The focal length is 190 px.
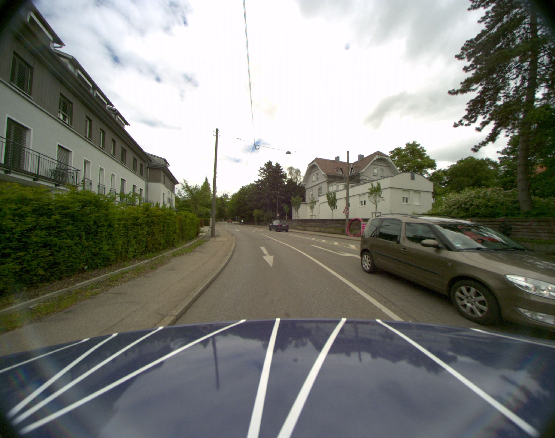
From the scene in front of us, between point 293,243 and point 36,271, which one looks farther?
point 293,243

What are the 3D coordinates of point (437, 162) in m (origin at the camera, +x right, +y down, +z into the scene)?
(43.95, -16.18, 53.94)

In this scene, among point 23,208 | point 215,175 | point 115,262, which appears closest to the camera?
point 23,208

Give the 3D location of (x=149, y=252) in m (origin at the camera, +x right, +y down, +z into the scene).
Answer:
(-4.84, 1.17, 7.32)

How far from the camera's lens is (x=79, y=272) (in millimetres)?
4487

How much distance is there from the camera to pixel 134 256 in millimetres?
6425

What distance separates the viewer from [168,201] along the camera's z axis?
3557 cm

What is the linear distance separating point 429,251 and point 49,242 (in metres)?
7.26

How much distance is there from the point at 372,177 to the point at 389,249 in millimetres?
36106

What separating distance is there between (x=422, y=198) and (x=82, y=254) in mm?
29267

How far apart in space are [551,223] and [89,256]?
58.7 feet

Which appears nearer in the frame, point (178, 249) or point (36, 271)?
point (36, 271)

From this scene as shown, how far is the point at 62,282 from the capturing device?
4207 mm

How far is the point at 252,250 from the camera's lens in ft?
35.4

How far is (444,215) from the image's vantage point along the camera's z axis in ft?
44.5

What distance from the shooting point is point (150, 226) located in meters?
7.40

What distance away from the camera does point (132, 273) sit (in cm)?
559

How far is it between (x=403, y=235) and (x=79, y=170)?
59.6 ft

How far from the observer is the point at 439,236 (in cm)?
366

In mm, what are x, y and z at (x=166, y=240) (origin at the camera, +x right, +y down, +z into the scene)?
(-4971, 831, 8619)

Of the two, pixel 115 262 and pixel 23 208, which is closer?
pixel 23 208

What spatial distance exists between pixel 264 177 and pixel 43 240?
2056 inches

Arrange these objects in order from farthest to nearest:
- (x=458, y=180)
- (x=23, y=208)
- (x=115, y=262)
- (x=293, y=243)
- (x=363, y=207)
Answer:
(x=458, y=180)
(x=363, y=207)
(x=293, y=243)
(x=115, y=262)
(x=23, y=208)
